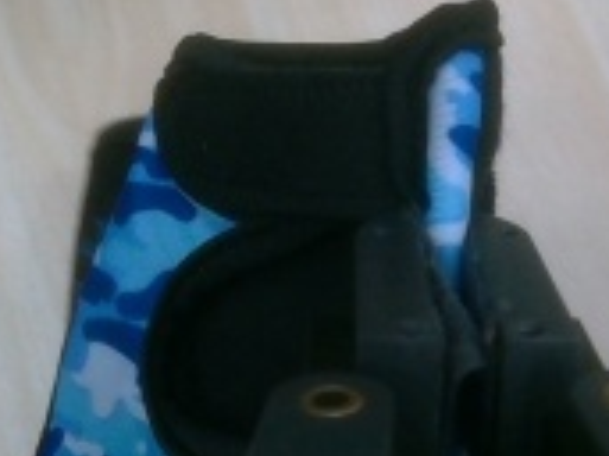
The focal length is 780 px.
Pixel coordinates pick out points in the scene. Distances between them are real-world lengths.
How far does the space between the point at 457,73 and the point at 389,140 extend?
1.3 cm

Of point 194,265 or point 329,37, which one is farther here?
point 329,37

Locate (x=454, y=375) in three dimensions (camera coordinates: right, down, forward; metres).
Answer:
(0.016, 0.015, 0.080)

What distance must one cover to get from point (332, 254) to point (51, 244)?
9.6 centimetres

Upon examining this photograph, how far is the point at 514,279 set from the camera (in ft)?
0.284

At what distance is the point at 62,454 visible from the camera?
4.71 inches

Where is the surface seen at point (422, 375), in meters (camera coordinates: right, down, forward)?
(0.012, 0.015, 0.076)

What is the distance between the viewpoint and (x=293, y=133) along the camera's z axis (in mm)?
115

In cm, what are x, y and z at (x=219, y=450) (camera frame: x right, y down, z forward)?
(-1.2, 3.2, 11.2)

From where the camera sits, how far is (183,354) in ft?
0.404

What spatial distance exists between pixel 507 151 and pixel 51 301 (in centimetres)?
11.6

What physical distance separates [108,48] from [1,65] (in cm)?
2.8

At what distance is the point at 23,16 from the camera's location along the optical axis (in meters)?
0.210

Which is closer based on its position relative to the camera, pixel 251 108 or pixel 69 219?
pixel 251 108

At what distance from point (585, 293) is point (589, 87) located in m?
0.054

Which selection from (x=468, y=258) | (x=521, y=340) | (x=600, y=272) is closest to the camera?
(x=521, y=340)

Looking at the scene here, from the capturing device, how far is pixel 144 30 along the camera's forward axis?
20.6 centimetres

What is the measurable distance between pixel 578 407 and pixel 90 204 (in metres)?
0.148

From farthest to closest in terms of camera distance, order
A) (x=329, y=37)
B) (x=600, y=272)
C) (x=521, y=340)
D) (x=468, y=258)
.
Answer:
(x=329, y=37) → (x=600, y=272) → (x=468, y=258) → (x=521, y=340)

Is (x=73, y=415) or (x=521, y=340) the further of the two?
(x=73, y=415)

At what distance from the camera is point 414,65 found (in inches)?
4.07

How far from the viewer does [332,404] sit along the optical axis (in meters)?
0.072

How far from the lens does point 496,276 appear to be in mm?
87
